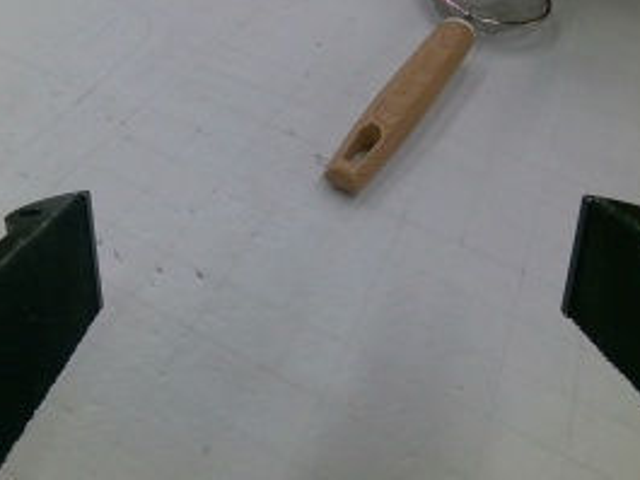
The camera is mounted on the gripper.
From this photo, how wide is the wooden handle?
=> Approx. 2.1 cm
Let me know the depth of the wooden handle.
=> Approx. 22.8 cm
